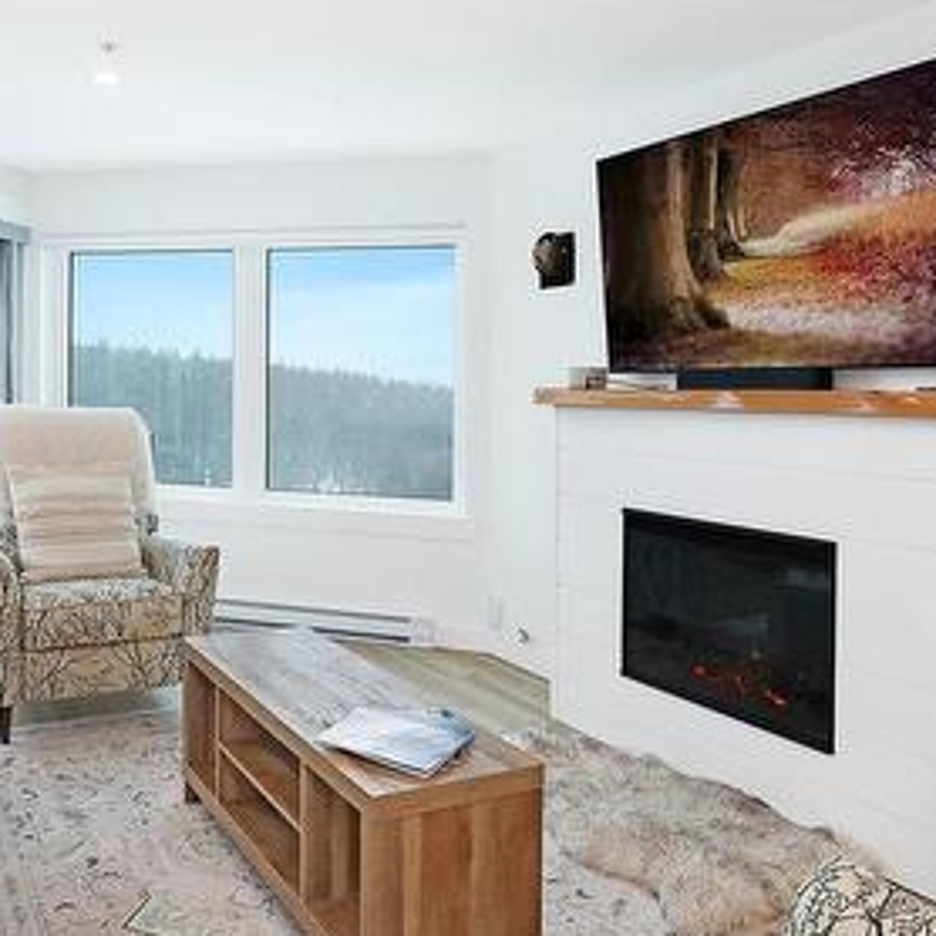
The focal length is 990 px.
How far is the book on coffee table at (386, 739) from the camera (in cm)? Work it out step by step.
Opposite edges: (333, 722), (456, 760)
Actual span ~ 25.9 cm
Span in the image = sqrt((456 - 333)**2 + (760 - 722)**2) = 129 px
Distance from the camera = focal length * actual span / span in the image = 990 * 25.9 / 129 = 198.8 cm
